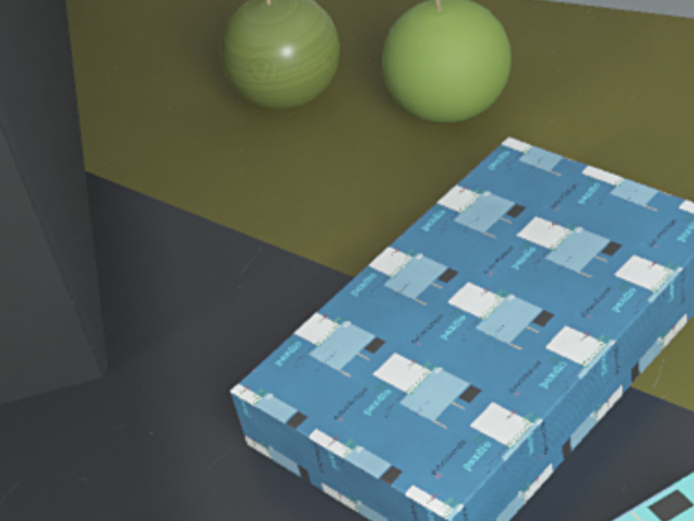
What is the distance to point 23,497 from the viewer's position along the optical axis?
2.367 feet

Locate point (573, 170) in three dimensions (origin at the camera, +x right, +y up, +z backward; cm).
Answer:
(12.7, 5.0, -78.0)

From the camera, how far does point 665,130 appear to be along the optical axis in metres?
0.863

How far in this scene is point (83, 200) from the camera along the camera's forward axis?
883 millimetres

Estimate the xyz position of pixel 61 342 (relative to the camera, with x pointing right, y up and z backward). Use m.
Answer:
(-0.160, -0.046, -0.757)

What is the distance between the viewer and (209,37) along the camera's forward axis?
3.397 feet

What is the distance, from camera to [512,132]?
2.910 ft

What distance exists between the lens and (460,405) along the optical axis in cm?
66.4

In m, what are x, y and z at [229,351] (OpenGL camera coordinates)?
(-0.067, -0.052, -0.779)

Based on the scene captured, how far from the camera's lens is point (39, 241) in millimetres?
709

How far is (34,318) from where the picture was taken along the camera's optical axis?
0.742m

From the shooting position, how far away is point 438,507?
2.038 ft
